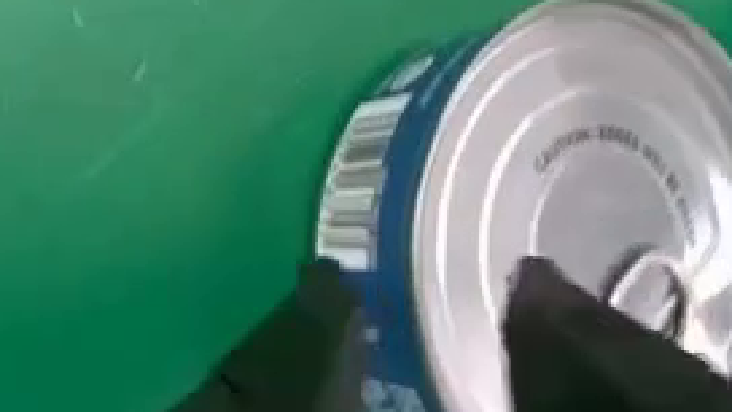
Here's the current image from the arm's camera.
### I'd like to know the distance between pixel (60, 28) and pixel (434, 157). Give it in cm.
Just about 6.0 cm.

### Of pixel (434, 157) and pixel (351, 52), is the latter farther from the camera?
Yes.

### What's the distance from my viewpoint to pixel (361, 117) in cm?
About 15.0 cm.

### Let me check the distance from pixel (351, 52) to pixel (361, 117). Give it in cm.
1.5 cm or so.

### Based on this photo, what's the distance between pixel (550, 238) and pixel (332, 348) in cm?
Estimated: 6.9 cm.

### Does pixel (332, 348) lie farther from the camera than pixel (262, 257)?
No.

